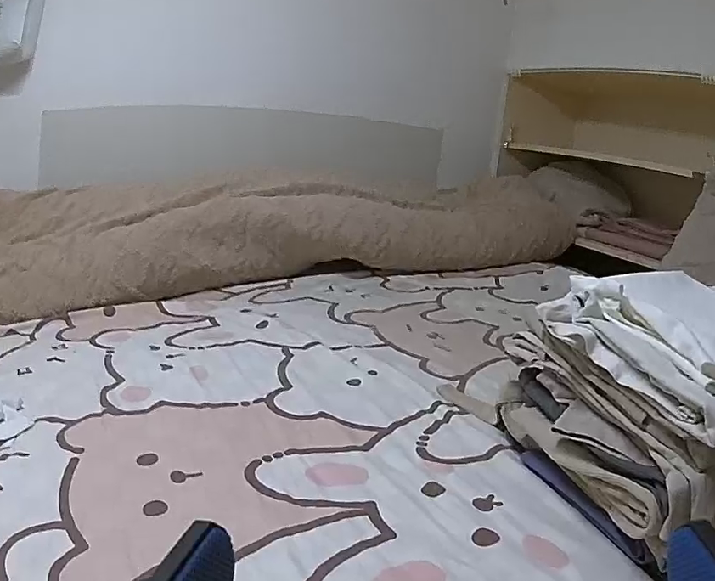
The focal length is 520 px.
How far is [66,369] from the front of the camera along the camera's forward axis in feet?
2.238

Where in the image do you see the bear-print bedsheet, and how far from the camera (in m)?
(317, 474), 0.493 m

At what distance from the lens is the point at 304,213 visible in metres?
1.104

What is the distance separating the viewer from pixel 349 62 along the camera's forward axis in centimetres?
136.2

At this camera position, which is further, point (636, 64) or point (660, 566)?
point (636, 64)

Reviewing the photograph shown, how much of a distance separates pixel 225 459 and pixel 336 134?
42.35 inches

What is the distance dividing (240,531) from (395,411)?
27.2 centimetres

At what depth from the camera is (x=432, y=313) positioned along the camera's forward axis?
991mm

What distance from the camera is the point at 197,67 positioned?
3.866 feet

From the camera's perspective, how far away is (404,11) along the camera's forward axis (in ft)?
4.553

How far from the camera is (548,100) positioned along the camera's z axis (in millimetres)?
1672

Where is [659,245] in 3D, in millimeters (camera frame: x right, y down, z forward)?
(795, -145, 1227)

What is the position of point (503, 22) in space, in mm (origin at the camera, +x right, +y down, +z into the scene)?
(439, -918, 1538)

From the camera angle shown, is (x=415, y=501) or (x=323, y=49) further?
(x=323, y=49)

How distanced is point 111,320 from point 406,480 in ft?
2.143

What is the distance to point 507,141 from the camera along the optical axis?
1.645m

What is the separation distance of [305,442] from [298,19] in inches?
45.11

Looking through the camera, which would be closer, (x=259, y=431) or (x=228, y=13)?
(x=259, y=431)
